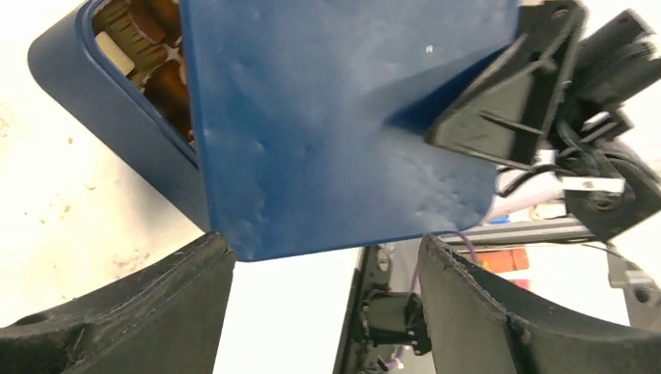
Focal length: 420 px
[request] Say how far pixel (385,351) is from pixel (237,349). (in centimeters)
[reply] I get 25.5 cm.
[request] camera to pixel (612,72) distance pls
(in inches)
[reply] Approximately 11.0 in.
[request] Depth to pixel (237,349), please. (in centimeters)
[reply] About 34.0 cm from the camera.
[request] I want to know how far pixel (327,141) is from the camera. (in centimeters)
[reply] About 23.6 cm.
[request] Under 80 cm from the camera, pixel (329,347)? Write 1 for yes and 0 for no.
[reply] 1
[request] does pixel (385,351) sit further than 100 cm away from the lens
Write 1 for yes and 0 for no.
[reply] 0
